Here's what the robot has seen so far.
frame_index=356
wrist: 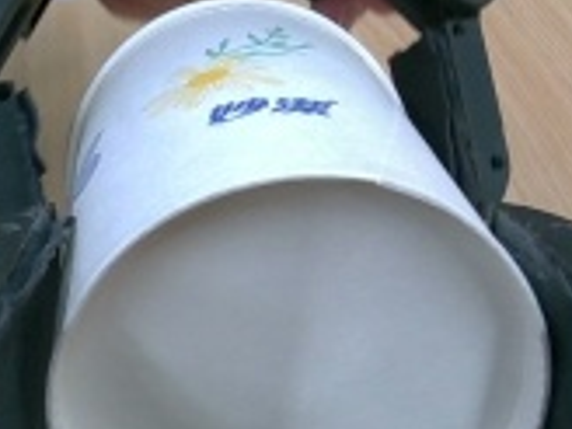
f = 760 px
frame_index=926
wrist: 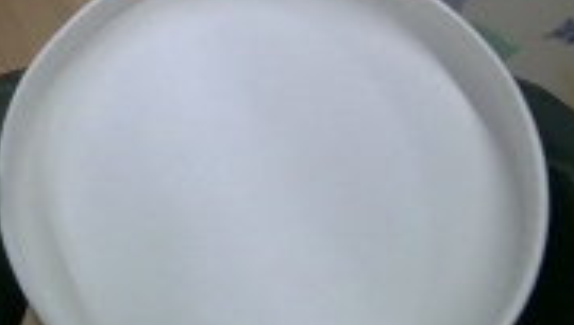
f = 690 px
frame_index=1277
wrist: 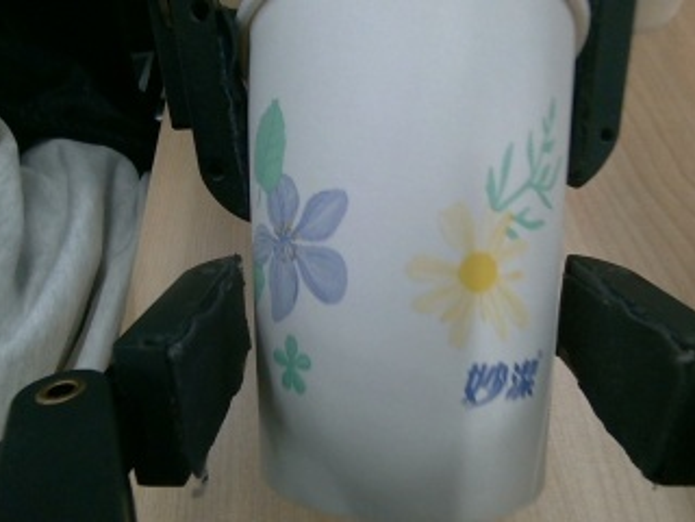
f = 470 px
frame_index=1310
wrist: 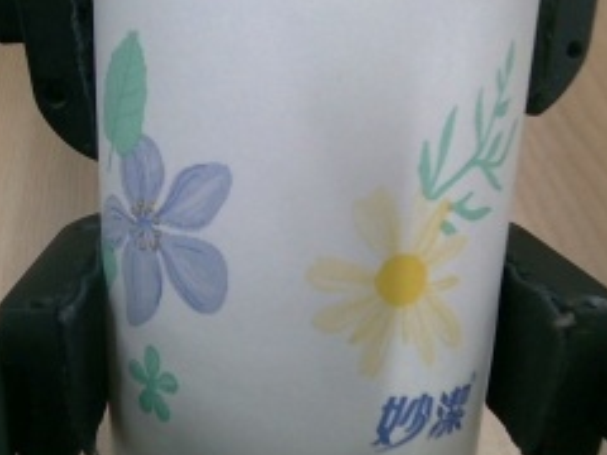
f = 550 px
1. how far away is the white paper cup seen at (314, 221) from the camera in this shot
58 mm
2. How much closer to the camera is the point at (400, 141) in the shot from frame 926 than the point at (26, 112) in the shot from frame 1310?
141 mm
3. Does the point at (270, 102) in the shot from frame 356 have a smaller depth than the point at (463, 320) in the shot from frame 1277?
No
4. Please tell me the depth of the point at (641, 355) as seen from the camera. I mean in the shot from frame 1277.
68 mm
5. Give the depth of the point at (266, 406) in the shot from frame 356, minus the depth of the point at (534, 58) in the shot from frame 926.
-68 mm
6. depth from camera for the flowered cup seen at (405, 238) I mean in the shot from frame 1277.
62 mm
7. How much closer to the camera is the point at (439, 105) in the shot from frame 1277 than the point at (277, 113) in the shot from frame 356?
24 mm
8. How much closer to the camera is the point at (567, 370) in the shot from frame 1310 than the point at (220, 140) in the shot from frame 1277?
21 mm
